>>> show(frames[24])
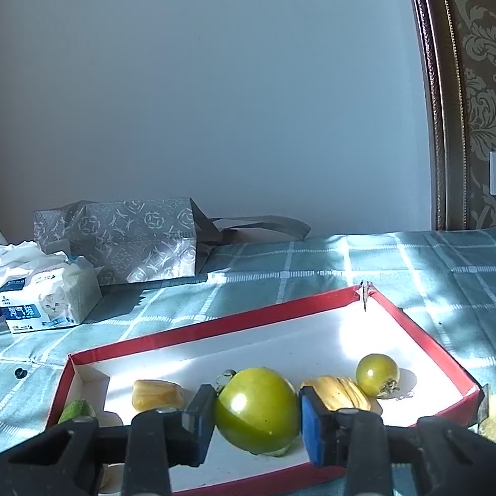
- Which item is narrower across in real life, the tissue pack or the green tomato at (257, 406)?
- The green tomato
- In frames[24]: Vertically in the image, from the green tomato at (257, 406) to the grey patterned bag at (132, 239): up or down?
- Up
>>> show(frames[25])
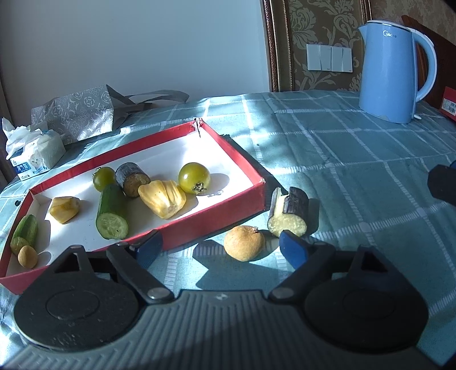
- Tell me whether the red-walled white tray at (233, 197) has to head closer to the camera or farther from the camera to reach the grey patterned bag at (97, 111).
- Farther
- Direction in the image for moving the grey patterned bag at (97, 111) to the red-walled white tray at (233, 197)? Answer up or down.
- Down
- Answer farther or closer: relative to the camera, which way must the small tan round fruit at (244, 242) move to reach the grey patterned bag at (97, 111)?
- Farther
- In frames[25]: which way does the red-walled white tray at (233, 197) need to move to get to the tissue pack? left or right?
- Left
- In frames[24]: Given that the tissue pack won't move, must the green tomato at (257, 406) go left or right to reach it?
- Left
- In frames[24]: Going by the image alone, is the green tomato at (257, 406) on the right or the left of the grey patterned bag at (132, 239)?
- Right
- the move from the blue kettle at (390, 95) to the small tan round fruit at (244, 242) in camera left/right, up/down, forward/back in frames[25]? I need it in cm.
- Left 35.1 cm, down 23.1 cm and back 17.2 cm
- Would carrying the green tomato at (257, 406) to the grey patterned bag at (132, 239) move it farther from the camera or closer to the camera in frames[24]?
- Farther
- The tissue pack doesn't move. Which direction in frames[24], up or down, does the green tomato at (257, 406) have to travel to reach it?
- Up
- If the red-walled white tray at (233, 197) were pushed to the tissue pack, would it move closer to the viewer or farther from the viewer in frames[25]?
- Farther
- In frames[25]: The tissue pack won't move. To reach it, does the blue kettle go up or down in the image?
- Down
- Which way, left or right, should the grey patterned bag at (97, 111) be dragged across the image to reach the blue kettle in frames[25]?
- Right
